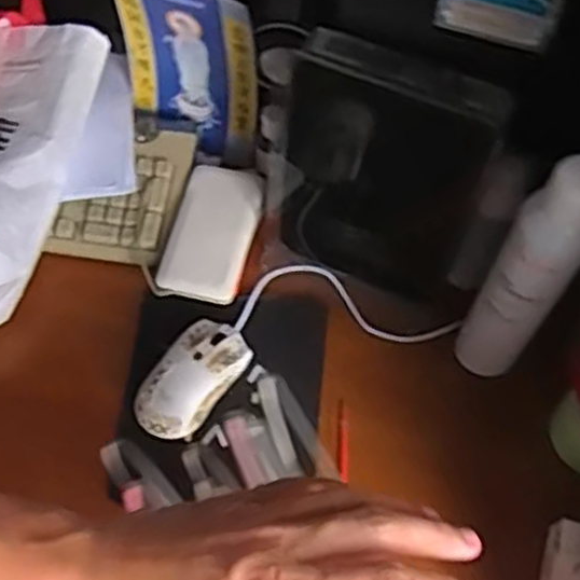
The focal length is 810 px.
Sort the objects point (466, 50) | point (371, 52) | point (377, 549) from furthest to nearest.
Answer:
point (466, 50)
point (371, 52)
point (377, 549)

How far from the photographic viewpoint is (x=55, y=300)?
78.0cm

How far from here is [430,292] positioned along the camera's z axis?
781 mm

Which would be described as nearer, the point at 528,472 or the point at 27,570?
the point at 27,570

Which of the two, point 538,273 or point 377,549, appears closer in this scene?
point 377,549

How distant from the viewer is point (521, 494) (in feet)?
2.366

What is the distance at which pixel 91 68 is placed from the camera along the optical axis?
2.554 ft

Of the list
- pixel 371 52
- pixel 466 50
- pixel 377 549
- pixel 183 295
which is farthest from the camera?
pixel 183 295

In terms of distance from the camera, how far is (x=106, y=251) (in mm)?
796

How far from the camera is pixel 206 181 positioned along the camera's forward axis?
0.817m

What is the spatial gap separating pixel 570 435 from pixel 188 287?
35.2 centimetres

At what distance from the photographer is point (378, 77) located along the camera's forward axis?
583 mm

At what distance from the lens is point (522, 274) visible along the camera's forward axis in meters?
0.631

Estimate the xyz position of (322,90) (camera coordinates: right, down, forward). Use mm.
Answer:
(29, -191, 820)

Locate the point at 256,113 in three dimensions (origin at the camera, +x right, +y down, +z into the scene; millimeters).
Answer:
(-36, -172, 826)

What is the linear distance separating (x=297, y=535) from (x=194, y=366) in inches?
15.36

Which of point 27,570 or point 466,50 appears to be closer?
point 27,570

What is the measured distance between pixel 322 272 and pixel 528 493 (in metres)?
0.271

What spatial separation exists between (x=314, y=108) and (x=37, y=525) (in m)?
0.600

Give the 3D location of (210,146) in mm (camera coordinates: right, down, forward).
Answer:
(-85, -150, 871)

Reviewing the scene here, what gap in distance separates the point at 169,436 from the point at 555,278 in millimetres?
336

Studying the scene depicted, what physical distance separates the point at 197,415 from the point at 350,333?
0.167m

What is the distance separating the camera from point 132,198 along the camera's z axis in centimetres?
80.5
